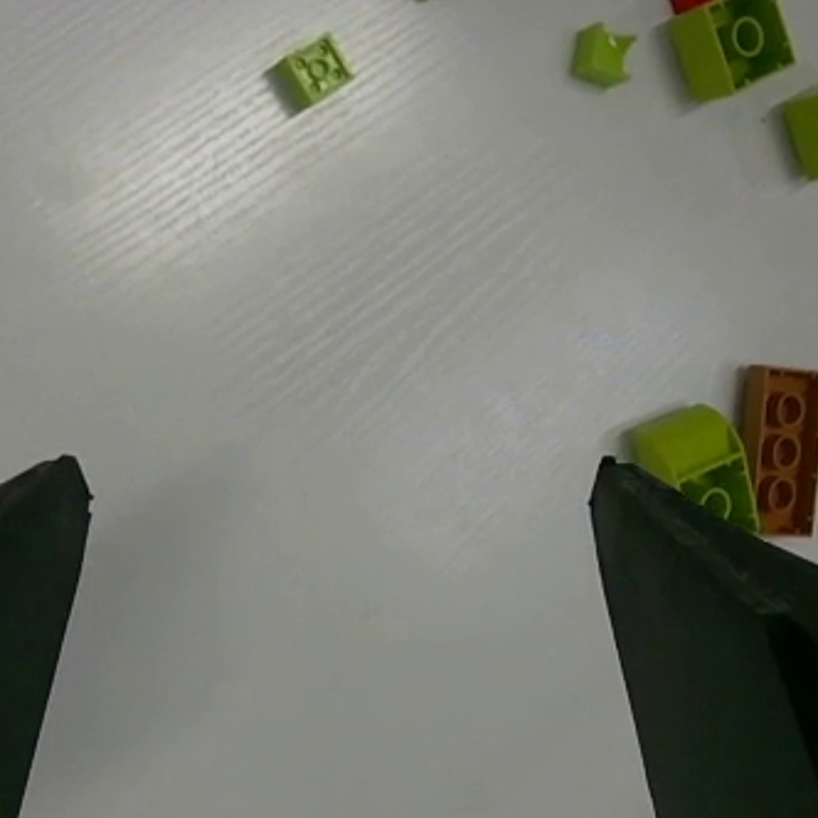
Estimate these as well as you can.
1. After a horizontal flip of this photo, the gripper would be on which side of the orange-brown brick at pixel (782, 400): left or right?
right
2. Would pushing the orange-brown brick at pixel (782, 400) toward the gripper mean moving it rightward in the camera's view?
no
